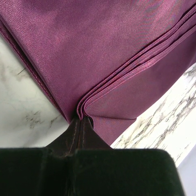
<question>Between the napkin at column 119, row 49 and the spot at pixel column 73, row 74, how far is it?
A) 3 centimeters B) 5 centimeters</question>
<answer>B) 5 centimeters</answer>
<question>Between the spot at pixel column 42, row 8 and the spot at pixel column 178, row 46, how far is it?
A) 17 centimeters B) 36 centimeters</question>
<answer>A) 17 centimeters</answer>
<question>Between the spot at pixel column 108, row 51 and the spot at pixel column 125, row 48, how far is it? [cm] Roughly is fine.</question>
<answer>2 centimeters</answer>
